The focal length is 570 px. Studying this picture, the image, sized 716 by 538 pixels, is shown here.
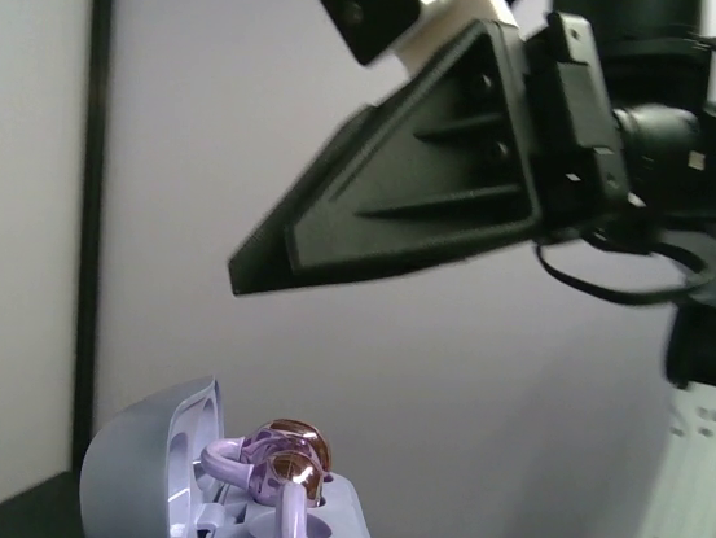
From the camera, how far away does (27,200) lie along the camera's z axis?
2.423ft

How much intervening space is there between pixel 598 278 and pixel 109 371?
720 millimetres

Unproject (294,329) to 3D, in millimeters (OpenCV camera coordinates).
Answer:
(-91, 86, 784)

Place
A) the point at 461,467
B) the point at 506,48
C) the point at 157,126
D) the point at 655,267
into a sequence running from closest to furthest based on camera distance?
1. the point at 506,48
2. the point at 655,267
3. the point at 461,467
4. the point at 157,126

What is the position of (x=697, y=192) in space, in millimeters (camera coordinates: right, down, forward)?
(144, -32, 260)

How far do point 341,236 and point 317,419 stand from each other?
67.1 centimetres

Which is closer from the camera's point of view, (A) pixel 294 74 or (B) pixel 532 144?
(B) pixel 532 144

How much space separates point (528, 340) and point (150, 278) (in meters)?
0.547

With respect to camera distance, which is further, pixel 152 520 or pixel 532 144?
pixel 532 144

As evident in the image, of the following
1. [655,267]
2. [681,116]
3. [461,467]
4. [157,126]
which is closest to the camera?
[681,116]

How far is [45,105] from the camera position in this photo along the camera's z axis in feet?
2.472

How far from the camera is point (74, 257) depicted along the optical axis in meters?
0.841

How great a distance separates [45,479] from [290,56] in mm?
732

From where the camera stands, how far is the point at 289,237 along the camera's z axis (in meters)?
0.144

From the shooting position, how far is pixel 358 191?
15.3cm

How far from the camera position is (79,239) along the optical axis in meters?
0.850

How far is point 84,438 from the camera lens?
876 mm

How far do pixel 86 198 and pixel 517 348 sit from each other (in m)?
0.668

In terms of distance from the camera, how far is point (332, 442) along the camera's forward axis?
2.550 ft

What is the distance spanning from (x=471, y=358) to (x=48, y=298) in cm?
61.4

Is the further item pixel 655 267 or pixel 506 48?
pixel 655 267

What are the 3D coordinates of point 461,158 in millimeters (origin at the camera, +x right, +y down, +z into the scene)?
(29, -32, 170)

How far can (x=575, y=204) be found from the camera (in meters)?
0.180
